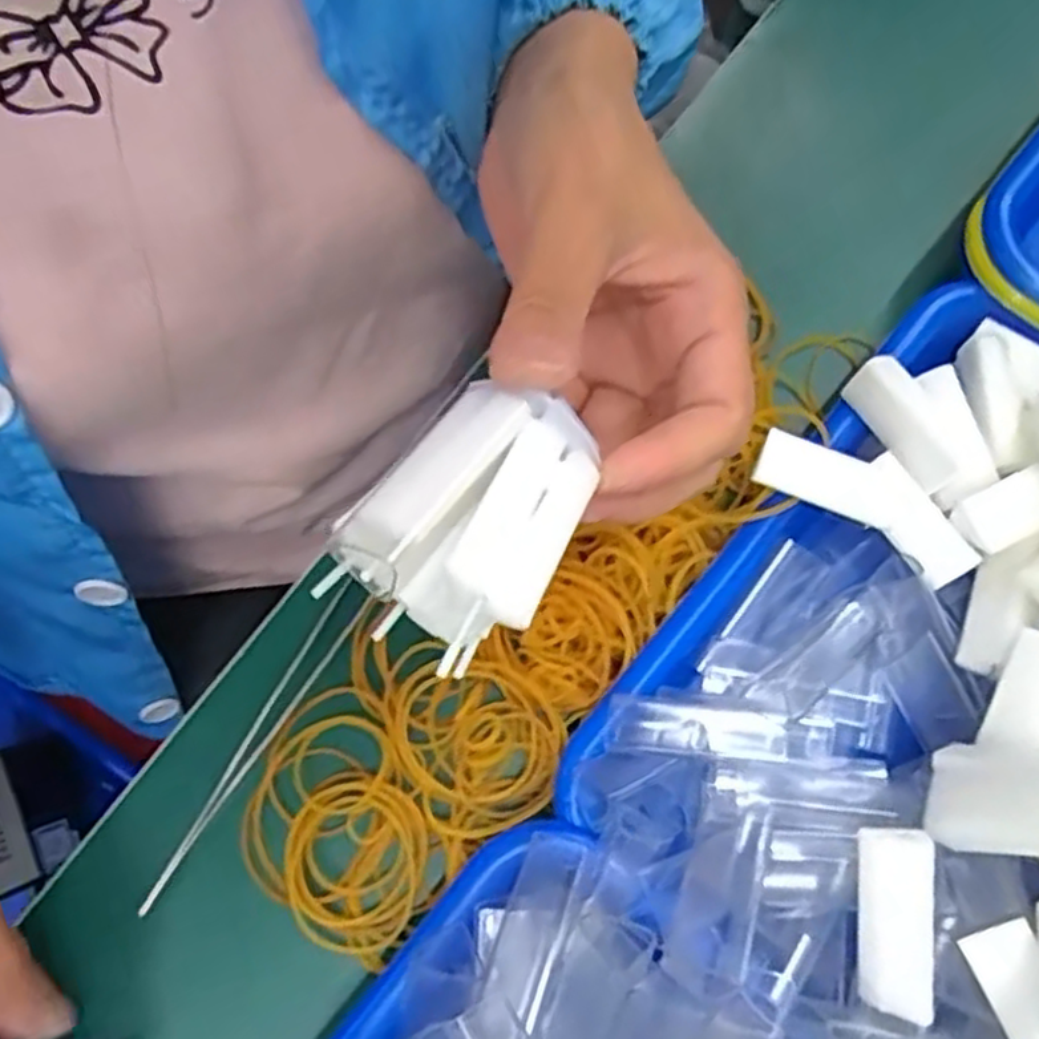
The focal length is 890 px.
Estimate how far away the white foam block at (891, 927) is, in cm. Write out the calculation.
Endpoints: (897, 828), (897, 1018)
Actual size ≈ 5.0 cm
Size in the image = 1018 − 828 = 190 px
Distance from the camera = focal length × actual size ÷ size in the image = 890 × 5.0 ÷ 190 = 23.4 cm
